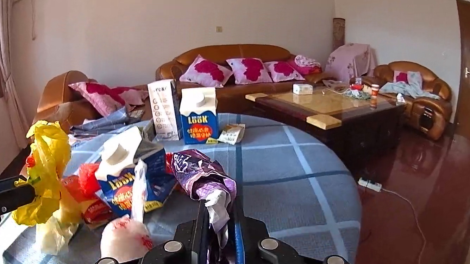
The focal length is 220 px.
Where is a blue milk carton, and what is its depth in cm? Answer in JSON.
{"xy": [199, 116], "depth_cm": 42.1}
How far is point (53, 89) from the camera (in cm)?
129.0
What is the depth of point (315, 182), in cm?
27.4
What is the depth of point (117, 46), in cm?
227.5
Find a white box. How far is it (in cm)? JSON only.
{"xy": [163, 99], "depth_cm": 43.5}
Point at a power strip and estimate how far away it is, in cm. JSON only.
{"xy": [365, 183], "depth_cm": 118.3}
